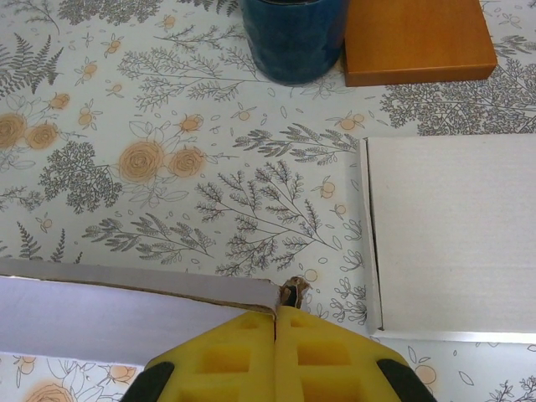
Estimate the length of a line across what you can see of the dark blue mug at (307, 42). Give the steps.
Actual size: about 7.8 cm
Edge pixels: (248, 42), (342, 42)
Apparent size = 342 - 248 = 94 px
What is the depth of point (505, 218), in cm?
20.3
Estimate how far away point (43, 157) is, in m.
0.295
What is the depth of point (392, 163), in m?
0.224
